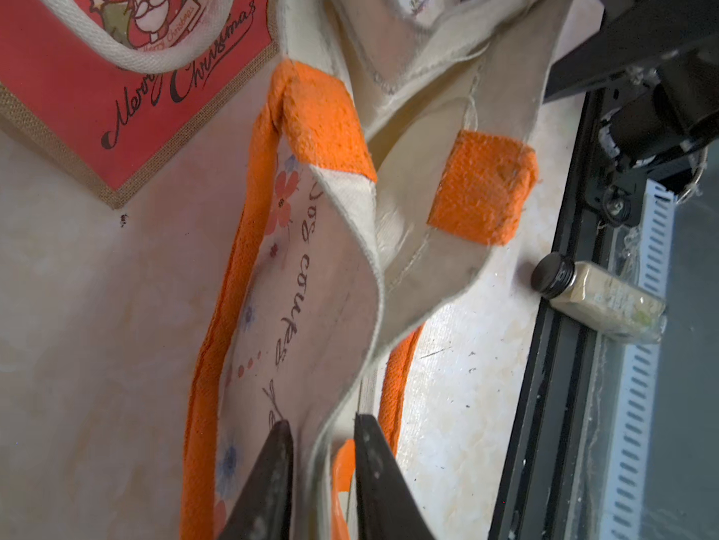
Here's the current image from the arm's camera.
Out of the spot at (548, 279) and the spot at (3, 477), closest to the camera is the spot at (3, 477).
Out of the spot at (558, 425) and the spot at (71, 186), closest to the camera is the spot at (71, 186).
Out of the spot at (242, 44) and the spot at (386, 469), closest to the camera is the spot at (386, 469).
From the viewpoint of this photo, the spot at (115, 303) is 279 mm away.
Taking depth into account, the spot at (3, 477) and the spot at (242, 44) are 408 mm apart.
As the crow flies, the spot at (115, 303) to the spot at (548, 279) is 407 mm.
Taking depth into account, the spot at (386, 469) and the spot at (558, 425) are 348 mm apart.
